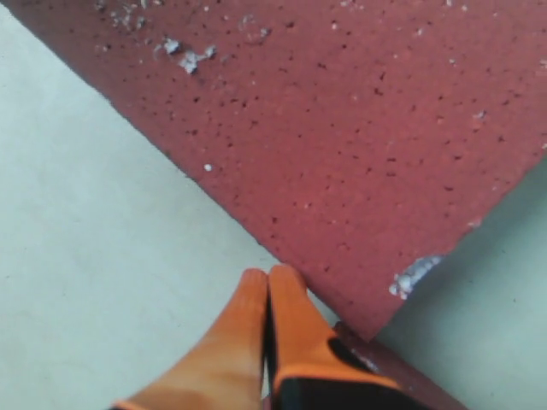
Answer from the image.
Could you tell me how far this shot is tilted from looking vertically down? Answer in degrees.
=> 7
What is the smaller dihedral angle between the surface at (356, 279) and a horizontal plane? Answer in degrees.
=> 4
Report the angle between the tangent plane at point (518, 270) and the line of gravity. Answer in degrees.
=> 90
